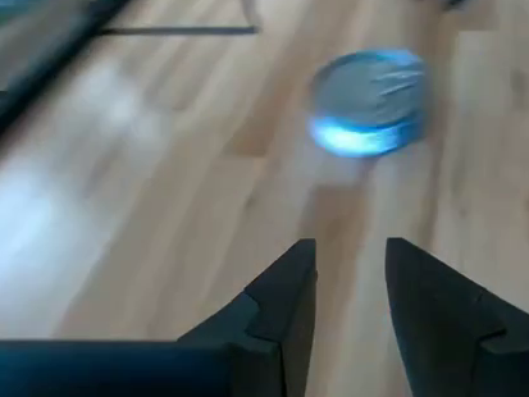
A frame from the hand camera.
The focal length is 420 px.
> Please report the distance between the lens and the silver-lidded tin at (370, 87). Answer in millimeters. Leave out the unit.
312
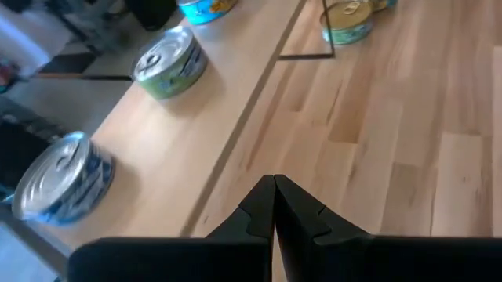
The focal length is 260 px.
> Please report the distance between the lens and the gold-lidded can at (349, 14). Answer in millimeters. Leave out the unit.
426
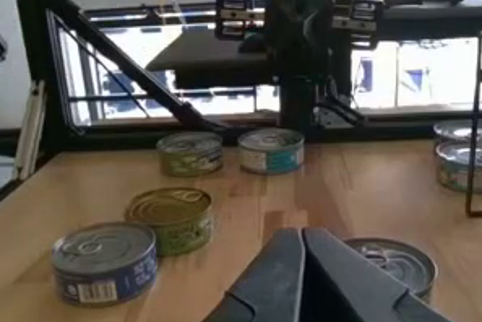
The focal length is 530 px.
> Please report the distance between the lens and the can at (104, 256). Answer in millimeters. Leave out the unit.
424
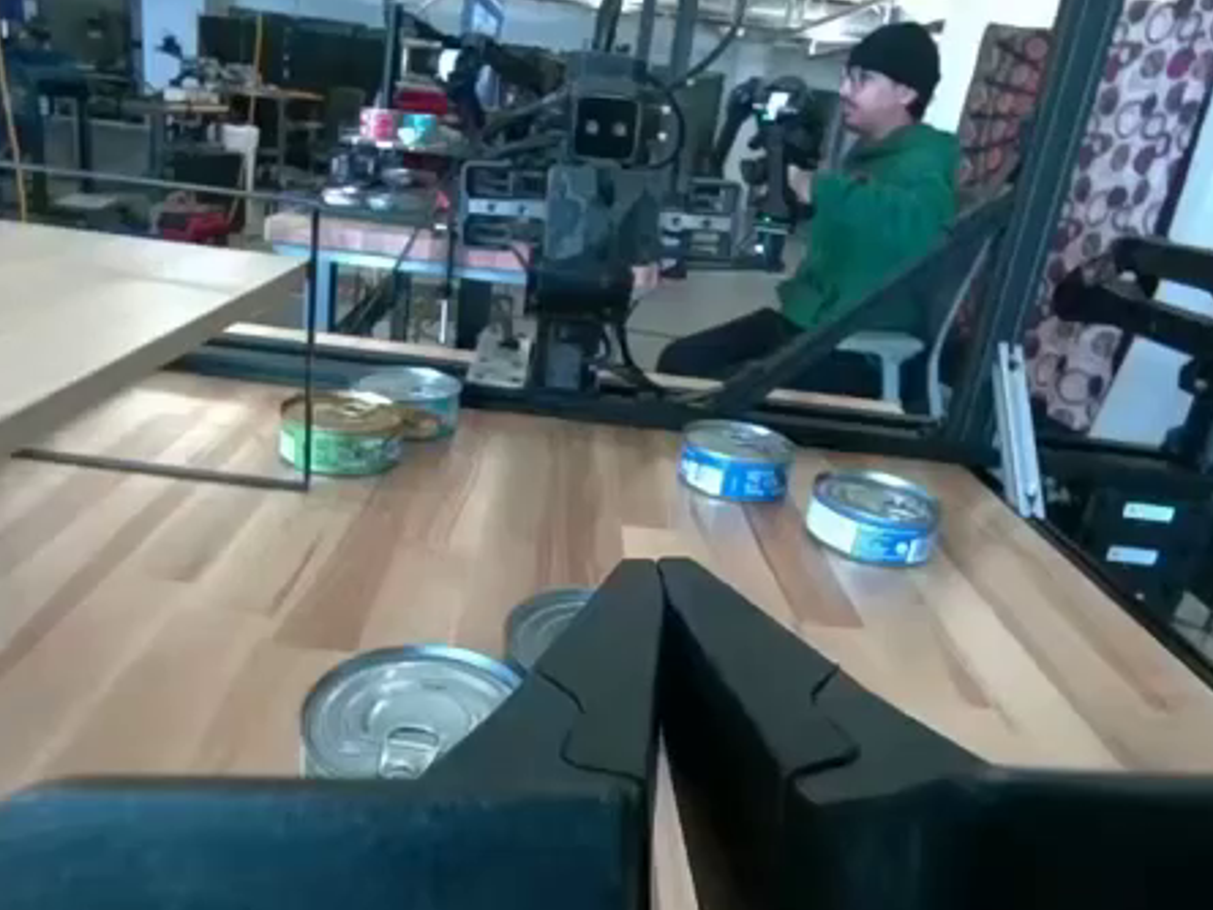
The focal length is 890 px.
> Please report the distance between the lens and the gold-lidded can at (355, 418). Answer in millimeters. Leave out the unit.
606
